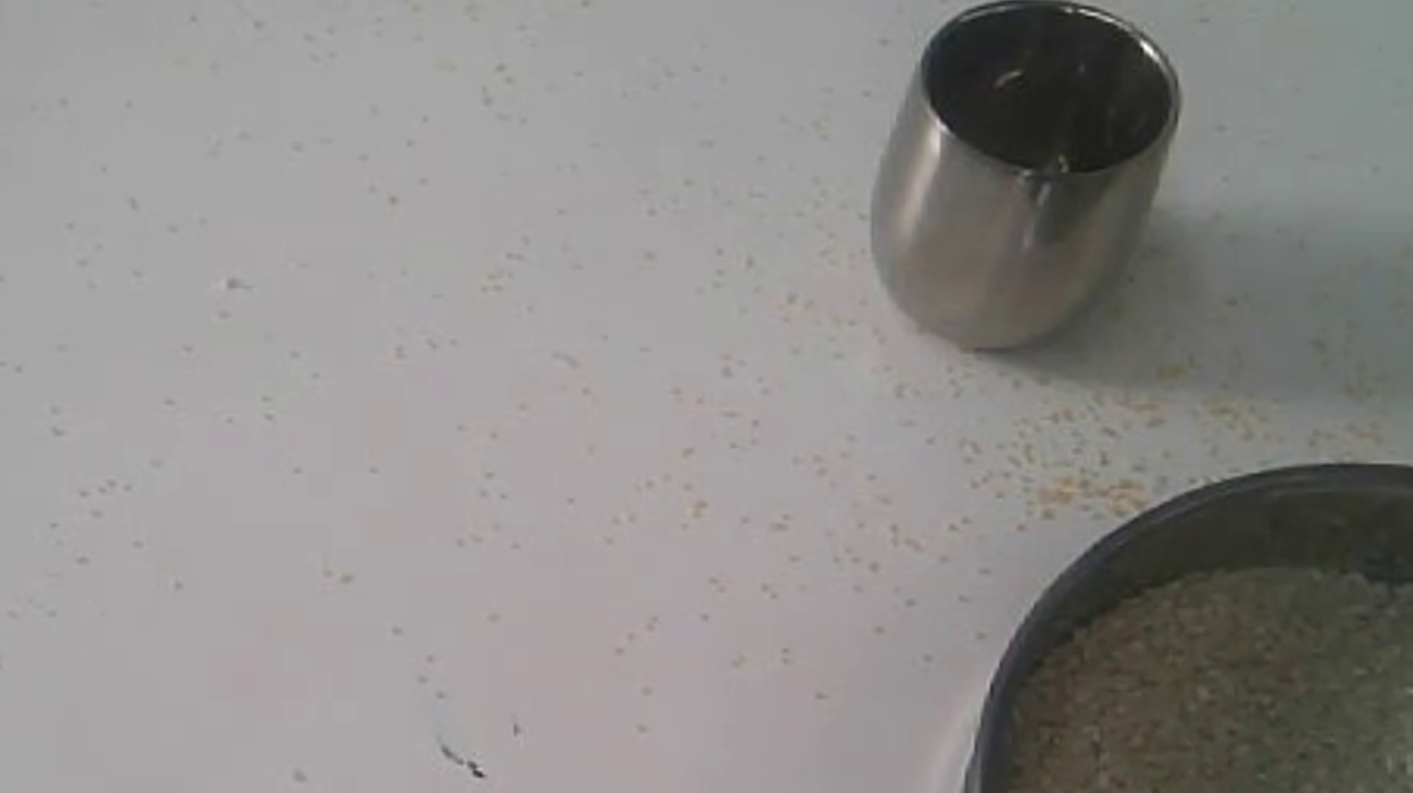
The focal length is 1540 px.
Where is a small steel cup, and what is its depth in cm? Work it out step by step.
Pixel: (1041, 111)
Edge pixels: (894, 129), (1144, 219)
Apparent span = sqrt((1144 - 894)^2 + (219 - 129)^2) = 266 px
Physical span: about 7.0 cm
Depth = focal length * physical span / apparent span = 1540 * 7.0 / 266 = 40.5 cm
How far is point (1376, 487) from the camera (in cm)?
38.2
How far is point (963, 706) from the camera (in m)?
0.404
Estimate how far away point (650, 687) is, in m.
0.409
